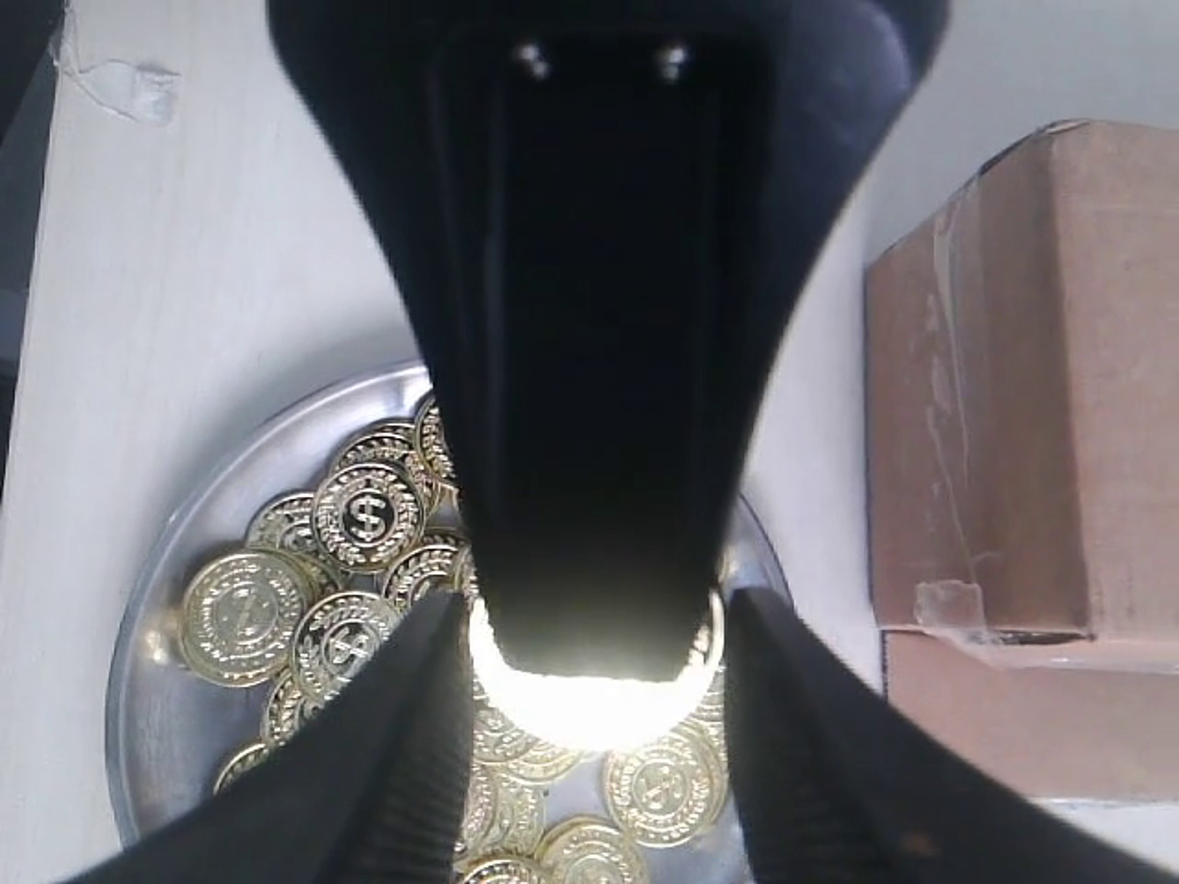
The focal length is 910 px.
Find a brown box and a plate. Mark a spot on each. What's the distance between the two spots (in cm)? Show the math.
Brown box: pixel (1032, 367), depth ≈ 24.0 cm
Plate: pixel (159, 628), depth ≈ 26.1 cm
Difference in the image plane ≈ 25.0 cm
Depth difference = 26.1 − 24.0 = 2.1 cm
Total distance = √(difference in the image plane² + depth difference²) = √(25.0² + 2.1²) = 25.1 cm
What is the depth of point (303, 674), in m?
0.262
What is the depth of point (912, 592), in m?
0.284
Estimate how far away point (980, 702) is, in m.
0.311
